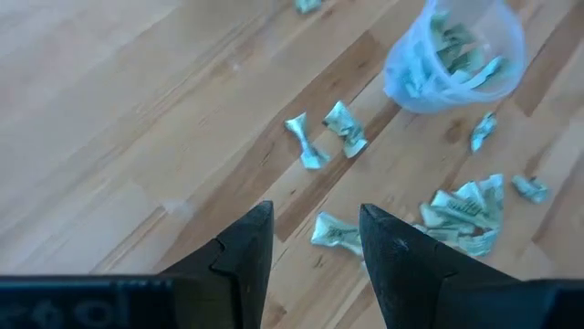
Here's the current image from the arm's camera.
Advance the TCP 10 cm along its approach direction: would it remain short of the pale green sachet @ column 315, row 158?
Yes.
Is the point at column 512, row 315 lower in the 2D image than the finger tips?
Yes.
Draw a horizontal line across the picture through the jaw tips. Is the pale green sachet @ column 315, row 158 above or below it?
Above.
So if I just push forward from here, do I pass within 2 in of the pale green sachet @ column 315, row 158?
Yes.
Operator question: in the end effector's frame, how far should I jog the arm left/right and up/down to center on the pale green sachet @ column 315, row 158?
0.8 cm right / 2.9 cm down.
